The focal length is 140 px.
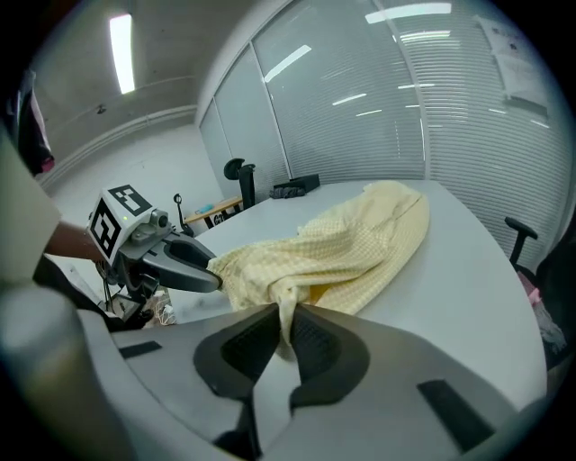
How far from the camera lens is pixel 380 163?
69.1 cm

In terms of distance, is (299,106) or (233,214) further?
(233,214)

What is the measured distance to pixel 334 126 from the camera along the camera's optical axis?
756mm

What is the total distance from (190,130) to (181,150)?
49.2 cm

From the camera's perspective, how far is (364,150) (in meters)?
0.718

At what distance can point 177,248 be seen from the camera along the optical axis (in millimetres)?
172

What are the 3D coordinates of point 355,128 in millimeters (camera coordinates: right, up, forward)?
(420, 656, 675)

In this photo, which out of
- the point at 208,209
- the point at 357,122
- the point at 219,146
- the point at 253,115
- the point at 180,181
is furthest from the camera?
the point at 180,181

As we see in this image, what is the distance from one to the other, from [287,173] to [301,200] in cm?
74.5

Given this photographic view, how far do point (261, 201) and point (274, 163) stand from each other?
63.2 cm

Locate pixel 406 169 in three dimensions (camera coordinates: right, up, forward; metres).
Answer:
(0.680, 0.367, 0.599)

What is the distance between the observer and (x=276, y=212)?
570 mm

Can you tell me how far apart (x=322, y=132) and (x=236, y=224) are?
0.870 metres

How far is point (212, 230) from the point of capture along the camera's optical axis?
2.029ft

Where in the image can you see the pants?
(333,248)

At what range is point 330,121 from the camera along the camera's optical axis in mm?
748

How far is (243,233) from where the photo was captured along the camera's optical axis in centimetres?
46.2

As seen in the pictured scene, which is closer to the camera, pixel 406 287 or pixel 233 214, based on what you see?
pixel 406 287
